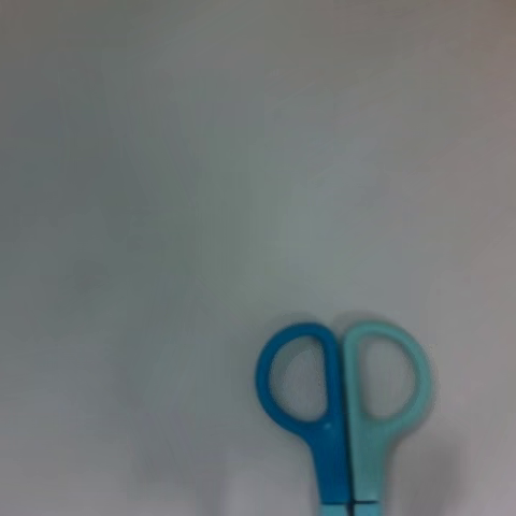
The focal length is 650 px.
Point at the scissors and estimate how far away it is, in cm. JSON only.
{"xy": [349, 464], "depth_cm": 20.2}
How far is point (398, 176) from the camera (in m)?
0.210
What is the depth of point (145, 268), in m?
0.216
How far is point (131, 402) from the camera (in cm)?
21.2
